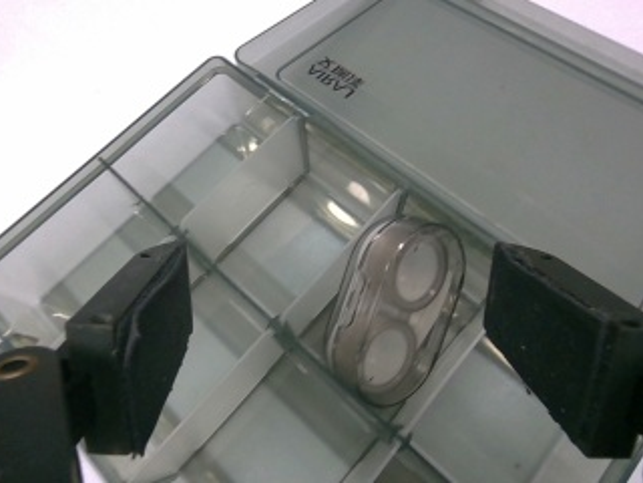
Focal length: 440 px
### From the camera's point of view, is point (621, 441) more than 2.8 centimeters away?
Yes

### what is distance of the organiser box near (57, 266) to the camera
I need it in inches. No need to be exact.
7 inches.

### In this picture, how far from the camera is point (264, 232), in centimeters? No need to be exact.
19 centimeters or so.

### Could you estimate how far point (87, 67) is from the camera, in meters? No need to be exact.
Around 0.23 meters.

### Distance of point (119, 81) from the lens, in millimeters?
Around 229 millimeters.

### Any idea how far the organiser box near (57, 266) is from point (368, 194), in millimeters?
roughly 138 millimeters

